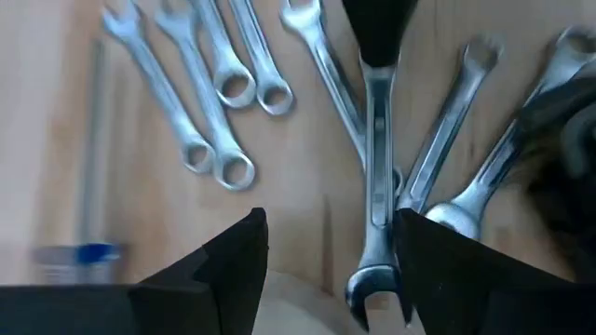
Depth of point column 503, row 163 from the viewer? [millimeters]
Its depth is about 124 mm.
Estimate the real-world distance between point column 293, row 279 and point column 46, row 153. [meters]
Approximately 0.149 m.
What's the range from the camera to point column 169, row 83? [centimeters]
Around 15.6 cm.
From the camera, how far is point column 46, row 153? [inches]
Around 6.3 in.
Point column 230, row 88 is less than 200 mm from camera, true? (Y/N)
Y
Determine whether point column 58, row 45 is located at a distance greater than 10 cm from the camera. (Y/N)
Y
